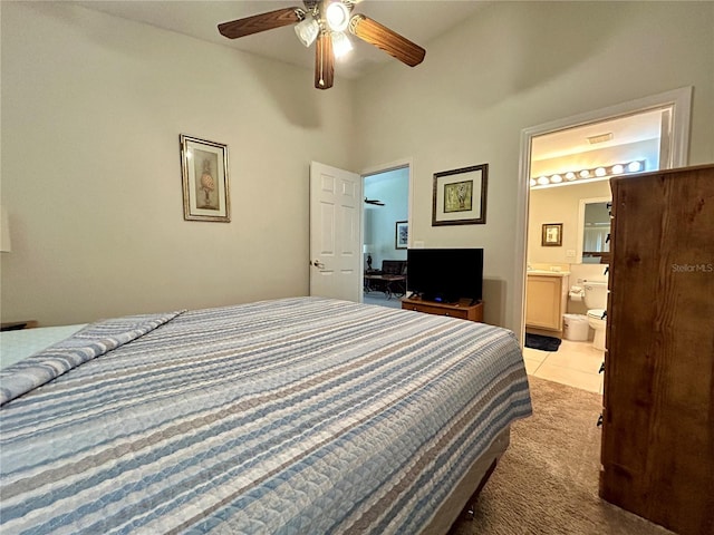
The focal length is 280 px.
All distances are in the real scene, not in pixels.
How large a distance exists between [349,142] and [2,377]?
3769 mm

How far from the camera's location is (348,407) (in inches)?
25.8

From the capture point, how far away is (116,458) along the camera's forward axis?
0.48m

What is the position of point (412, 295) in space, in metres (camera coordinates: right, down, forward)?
(0.60, 0.31, 3.09)

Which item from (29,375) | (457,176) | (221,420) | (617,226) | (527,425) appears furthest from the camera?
(457,176)

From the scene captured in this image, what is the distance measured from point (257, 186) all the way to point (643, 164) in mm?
4220

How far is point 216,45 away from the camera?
2.68 meters

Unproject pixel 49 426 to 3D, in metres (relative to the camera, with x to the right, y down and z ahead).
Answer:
(-0.62, 0.32, 0.58)

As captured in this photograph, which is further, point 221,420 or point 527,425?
point 527,425

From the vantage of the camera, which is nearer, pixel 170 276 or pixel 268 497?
pixel 268 497

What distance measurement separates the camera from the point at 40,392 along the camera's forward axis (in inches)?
28.2

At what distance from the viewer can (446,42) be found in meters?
2.89

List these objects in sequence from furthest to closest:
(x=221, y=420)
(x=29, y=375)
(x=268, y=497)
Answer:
(x=29, y=375) → (x=221, y=420) → (x=268, y=497)

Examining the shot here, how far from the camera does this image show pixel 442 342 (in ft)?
3.63

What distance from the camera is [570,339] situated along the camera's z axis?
11.6ft

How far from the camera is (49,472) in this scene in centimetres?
45

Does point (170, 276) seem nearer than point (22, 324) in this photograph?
No

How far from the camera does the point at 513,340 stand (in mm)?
1277

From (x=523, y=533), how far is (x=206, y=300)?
274 cm

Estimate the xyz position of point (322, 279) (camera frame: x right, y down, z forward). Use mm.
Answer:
(-412, 142, 3443)

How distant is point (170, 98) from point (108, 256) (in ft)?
4.74

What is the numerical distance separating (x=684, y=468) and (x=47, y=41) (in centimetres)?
434

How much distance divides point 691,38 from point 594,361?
8.70 ft
